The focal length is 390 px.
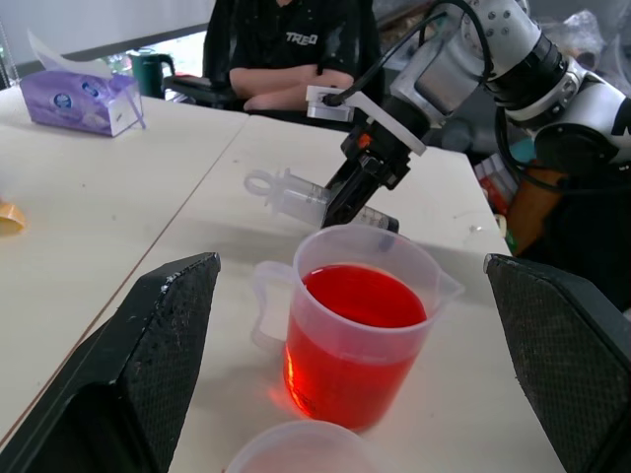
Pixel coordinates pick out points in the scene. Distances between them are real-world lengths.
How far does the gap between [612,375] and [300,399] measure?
0.684 feet

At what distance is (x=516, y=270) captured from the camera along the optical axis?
0.084m

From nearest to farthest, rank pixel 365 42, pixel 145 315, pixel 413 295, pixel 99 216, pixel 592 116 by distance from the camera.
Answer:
pixel 145 315, pixel 413 295, pixel 592 116, pixel 99 216, pixel 365 42

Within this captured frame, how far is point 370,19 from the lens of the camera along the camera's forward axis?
94.6 cm

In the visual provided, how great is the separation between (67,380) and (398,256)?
8.78 inches

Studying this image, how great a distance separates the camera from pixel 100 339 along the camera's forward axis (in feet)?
0.203

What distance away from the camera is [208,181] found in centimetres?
47.5

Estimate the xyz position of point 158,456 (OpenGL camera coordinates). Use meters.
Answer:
(-0.027, -0.038, -0.066)

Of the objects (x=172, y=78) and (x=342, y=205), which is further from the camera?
(x=172, y=78)

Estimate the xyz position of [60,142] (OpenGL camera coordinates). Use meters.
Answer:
(-0.332, 0.126, -0.499)

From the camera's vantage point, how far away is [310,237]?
247mm

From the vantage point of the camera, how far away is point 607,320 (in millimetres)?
66

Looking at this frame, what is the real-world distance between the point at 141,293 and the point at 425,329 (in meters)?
0.171

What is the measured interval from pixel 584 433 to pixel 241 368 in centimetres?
23.6

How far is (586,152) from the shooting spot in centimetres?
32.0

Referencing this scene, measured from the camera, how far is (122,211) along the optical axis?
1.313ft

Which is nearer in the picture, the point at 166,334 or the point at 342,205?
the point at 166,334
